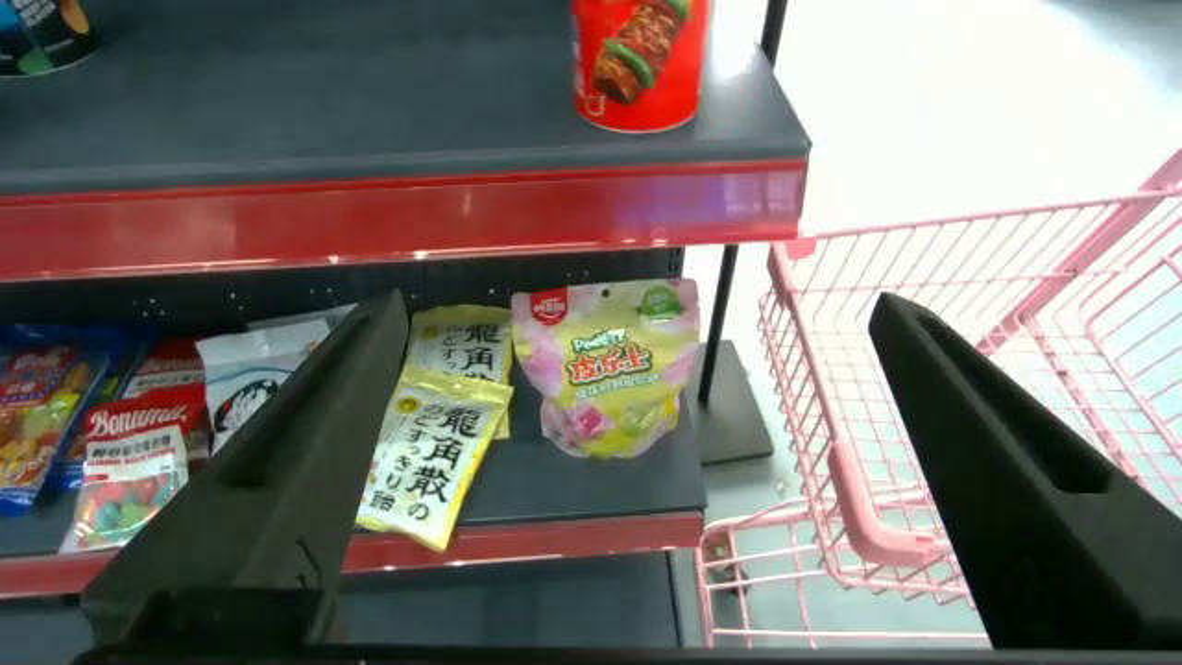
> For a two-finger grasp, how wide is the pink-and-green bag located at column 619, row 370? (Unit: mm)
157 millimeters
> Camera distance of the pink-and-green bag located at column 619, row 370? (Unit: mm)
560 millimeters
